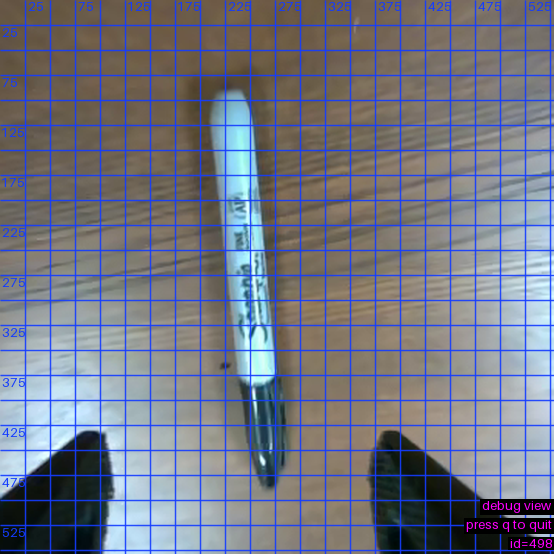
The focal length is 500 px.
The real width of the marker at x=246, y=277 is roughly 1 centimetre.
